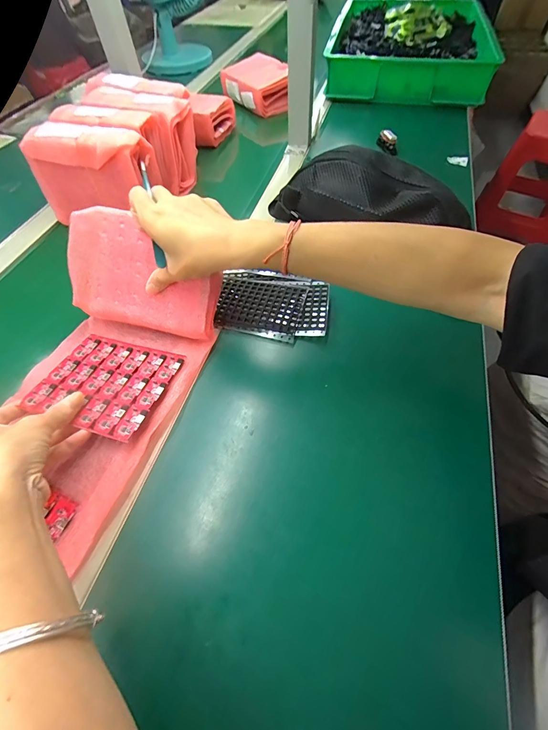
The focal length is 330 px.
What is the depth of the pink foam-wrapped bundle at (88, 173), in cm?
47.6
